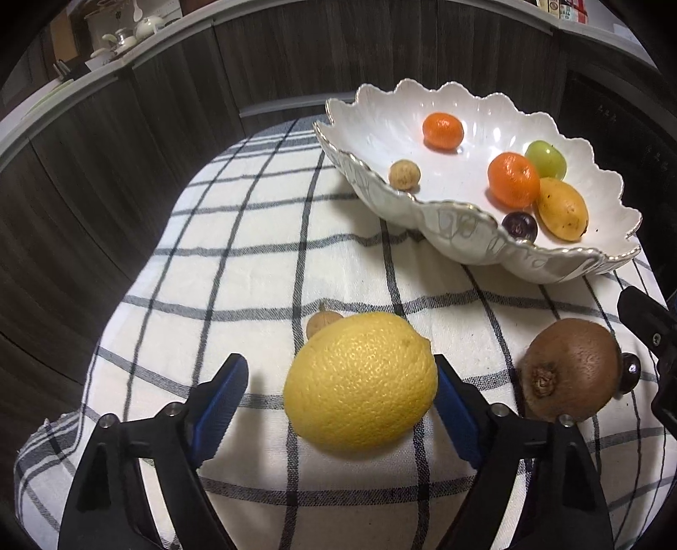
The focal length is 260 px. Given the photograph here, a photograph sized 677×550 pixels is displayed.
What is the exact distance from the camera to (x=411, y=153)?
0.233 metres

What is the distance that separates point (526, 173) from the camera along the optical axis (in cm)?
14.8

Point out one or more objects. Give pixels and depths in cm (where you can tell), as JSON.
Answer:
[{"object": "small nut", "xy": [322, 323]}, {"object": "lemon", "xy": [360, 381], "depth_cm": 7.7}]

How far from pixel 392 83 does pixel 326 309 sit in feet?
2.334

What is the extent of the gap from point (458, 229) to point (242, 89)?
0.806m

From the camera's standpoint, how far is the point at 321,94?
59.2 cm

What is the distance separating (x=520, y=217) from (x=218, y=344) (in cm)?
21.3

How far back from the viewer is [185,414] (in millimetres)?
65

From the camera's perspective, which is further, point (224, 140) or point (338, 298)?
point (224, 140)

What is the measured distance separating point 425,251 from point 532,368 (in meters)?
0.105

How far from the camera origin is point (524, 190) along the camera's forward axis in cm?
15.1

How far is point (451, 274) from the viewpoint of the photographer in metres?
0.157

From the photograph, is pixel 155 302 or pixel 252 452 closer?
pixel 252 452

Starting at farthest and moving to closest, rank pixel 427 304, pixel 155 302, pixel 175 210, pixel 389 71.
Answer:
pixel 389 71
pixel 175 210
pixel 155 302
pixel 427 304

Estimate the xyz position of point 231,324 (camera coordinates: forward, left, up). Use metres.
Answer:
(0.152, 0.065, -0.023)

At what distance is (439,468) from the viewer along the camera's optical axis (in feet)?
0.311

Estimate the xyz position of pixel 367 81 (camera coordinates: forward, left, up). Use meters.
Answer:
(0.543, -0.087, 0.567)

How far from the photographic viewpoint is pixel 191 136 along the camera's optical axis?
2.291 feet
